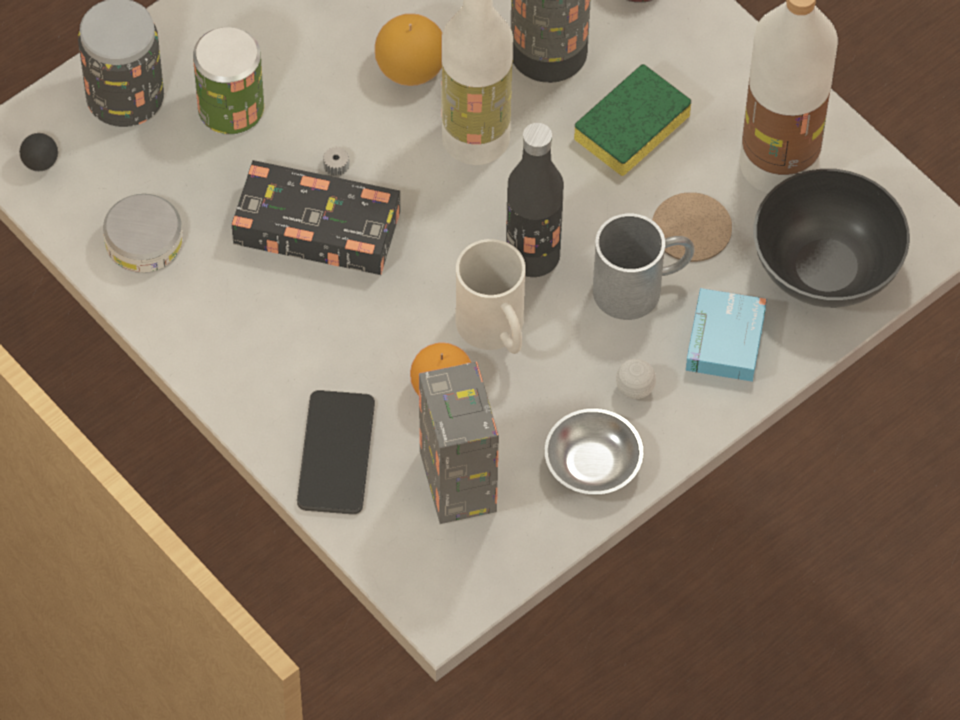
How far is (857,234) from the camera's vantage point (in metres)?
4.251

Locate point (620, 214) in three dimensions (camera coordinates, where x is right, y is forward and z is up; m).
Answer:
(0.150, 4.158, 0.155)

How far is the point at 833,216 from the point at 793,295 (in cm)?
13.8

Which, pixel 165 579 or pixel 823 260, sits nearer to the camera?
pixel 165 579

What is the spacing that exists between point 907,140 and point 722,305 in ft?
3.901

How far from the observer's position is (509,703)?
486.3cm

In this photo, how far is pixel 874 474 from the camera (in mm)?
5036

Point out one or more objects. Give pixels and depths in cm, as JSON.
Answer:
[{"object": "box", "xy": [458, 442], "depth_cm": 393.7}, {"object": "mug", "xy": [633, 265], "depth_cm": 423.5}]

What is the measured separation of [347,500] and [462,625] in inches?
7.33

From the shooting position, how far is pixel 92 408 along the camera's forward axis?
5.075 m

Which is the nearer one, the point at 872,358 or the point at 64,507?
the point at 64,507

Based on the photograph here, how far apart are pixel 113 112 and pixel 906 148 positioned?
4.601 ft

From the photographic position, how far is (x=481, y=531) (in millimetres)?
4069

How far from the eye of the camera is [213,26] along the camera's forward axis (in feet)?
14.431

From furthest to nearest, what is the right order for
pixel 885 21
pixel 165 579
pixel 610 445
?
1. pixel 885 21
2. pixel 610 445
3. pixel 165 579

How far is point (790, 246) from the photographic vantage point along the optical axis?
167.17 inches

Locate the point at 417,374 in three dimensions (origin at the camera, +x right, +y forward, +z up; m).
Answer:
(-0.066, 4.109, -0.015)

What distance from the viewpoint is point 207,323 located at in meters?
4.197
